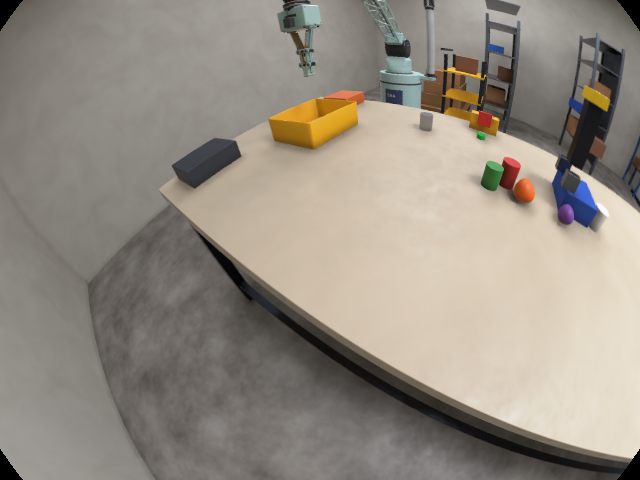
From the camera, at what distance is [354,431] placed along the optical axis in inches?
32.06

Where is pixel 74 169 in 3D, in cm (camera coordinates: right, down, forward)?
(-243.6, -69.9, 126.0)

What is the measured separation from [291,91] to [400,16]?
3.448 metres

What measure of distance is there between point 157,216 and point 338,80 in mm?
3933

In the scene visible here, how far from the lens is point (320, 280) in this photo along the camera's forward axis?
39.7 centimetres

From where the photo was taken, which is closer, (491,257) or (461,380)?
(461,380)

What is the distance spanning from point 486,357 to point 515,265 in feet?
0.678

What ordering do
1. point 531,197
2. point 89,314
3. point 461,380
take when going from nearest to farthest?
1. point 461,380
2. point 531,197
3. point 89,314

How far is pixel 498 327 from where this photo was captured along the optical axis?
0.910 ft

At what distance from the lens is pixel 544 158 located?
0.586m

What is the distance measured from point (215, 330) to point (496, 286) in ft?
4.730

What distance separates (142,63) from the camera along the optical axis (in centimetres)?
134.9

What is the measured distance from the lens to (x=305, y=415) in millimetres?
898

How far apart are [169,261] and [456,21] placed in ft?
20.499

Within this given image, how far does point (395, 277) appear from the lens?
1.241 ft

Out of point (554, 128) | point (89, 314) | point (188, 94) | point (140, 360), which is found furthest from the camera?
point (554, 128)

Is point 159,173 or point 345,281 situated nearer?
point 345,281

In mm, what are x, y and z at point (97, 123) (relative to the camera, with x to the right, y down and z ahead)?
(-2192, -1148, 1288)

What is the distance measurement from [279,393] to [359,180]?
42.25 inches

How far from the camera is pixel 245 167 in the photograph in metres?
0.729

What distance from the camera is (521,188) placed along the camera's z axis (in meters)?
0.417

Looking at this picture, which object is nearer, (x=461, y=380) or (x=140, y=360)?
(x=461, y=380)

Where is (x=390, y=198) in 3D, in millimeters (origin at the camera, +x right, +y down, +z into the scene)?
(165, -97, 516)
